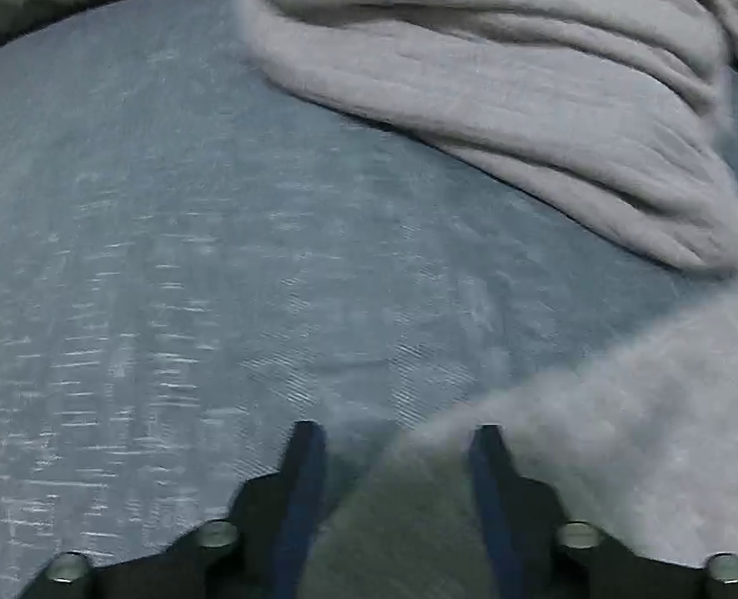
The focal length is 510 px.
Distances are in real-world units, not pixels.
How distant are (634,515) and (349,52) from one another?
0.245m

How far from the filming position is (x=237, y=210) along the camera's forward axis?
0.222m

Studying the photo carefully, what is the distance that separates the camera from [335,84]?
0.249 metres

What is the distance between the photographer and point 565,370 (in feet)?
0.568

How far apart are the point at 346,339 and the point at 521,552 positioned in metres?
0.118

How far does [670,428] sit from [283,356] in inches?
5.42

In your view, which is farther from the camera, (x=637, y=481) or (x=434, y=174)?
(x=434, y=174)

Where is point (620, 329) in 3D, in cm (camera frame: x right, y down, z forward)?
(9.8, 1.2, 18.3)

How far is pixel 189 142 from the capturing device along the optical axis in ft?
0.821

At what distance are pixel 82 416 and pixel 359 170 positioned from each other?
0.160m

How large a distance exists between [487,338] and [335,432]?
0.064 metres

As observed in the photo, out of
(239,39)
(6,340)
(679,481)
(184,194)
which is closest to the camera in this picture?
(679,481)

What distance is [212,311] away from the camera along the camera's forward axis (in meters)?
0.193

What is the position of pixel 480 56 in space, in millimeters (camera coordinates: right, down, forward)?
(54, -121, 230)

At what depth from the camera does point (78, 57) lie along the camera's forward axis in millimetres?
314

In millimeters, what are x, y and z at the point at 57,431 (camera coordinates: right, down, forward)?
(-120, 51, 166)

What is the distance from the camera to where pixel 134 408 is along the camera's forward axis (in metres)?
0.171

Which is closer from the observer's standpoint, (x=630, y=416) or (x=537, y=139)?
(x=630, y=416)

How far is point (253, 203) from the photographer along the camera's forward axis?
223mm

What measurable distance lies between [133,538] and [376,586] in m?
0.082

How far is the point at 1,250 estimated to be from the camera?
0.711 feet

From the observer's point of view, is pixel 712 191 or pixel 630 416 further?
pixel 712 191

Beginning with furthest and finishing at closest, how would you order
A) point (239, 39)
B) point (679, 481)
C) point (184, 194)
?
point (239, 39) > point (184, 194) > point (679, 481)
